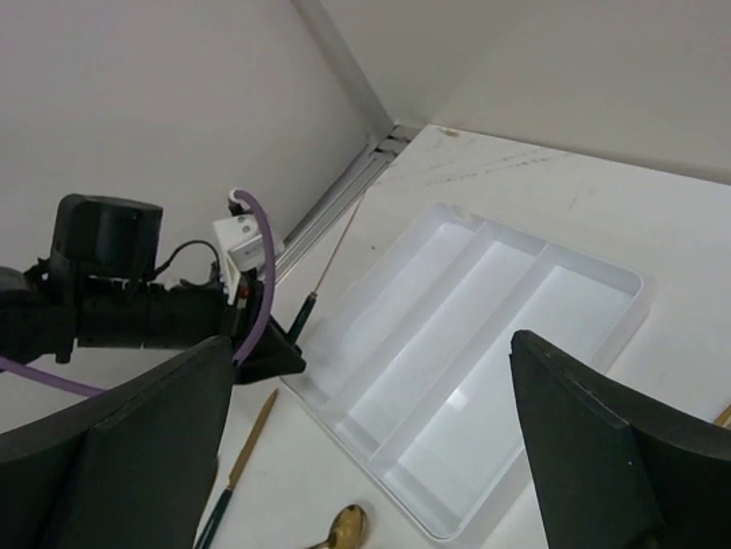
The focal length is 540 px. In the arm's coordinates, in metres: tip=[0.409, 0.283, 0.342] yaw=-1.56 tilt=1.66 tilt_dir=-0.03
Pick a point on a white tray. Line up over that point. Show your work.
White tray: pixel (407, 380)
Where the gripper would land: below the picture
Gap right in the picture: about -0.121 m
Gap up in the picture: about 0.210 m
Picture right, in the arm's axes = (cos(yaw), sin(yaw)) = (cos(-1.56), sin(-1.56)) = (0.011, -1.000)
Picture up, in the arm's axes = (-sin(yaw), cos(yaw)) = (1.000, 0.011)
Move = gap right * picture right + gap up * picture up = -0.121 * (0.011, -1.000) + 0.210 * (1.000, 0.011) = (0.209, 0.123) m
Goal = tip + move = (0.409, 0.283) + (0.209, 0.123) = (0.618, 0.406) m
Distance to move = sqrt(0.209^2 + 0.123^2) = 0.243 m
Already lined up (within 0.02 m)? 0.243 >= 0.02, so no
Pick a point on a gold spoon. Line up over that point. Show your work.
Gold spoon: pixel (347, 533)
Where the gripper would land: below the picture
Gap right in the picture: about -0.177 m
Gap up in the picture: about 0.074 m
Picture right, in the arm's axes = (cos(yaw), sin(yaw)) = (cos(-1.56), sin(-1.56)) = (0.011, -1.000)
Picture up, in the arm's axes = (-sin(yaw), cos(yaw)) = (1.000, 0.011)
Move = gap right * picture right + gap up * picture up = -0.177 * (0.011, -1.000) + 0.074 * (1.000, 0.011) = (0.072, 0.178) m
Goal = tip + move = (0.409, 0.283) + (0.072, 0.178) = (0.481, 0.461) m
Distance to move = sqrt(0.072^2 + 0.178^2) = 0.192 m
Already lined up (within 0.02 m)? 0.192 >= 0.02, so no
